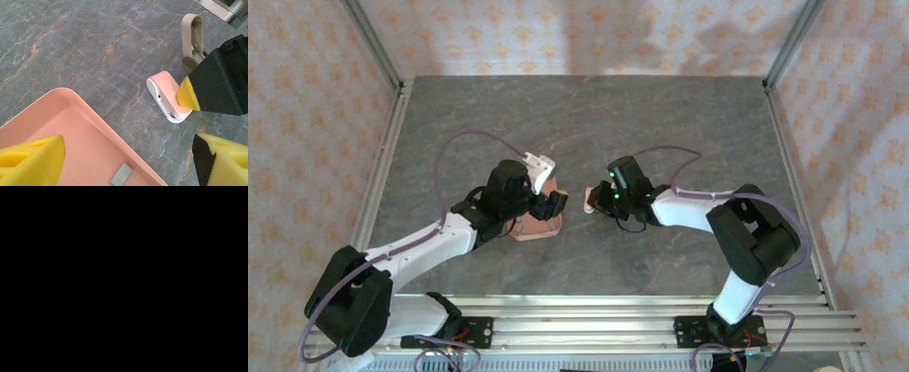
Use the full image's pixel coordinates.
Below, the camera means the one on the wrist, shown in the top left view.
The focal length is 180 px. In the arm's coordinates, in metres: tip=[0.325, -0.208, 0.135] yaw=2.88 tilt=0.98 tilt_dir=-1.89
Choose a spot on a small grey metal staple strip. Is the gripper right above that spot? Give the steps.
Small grey metal staple strip: pixel (121, 174)
Where the gripper would land: (121, 163)
Offset right in the picture ≈ 0.000 m
Offset up in the picture ≈ -0.011 m
Picture right, in the arm's axes = (cos(yaw), sin(yaw)) = (cos(2.88), sin(2.88)) = (-0.966, 0.259)
Picture up, in the arm's axes = (-sin(yaw), cos(yaw)) = (-0.259, -0.966)
Move = offset right × picture right + offset up × picture up = 0.000 × (-0.966, 0.259) + (-0.011) × (-0.259, -0.966) = (0.003, 0.011) m
New position = tip + move = (0.325, -0.208) + (0.003, 0.011) = (0.328, -0.197) m
Distance to move = √(0.003² + 0.011²) = 0.011 m
Lined up (within 0.02 m)? 0.011 < 0.02, so yes
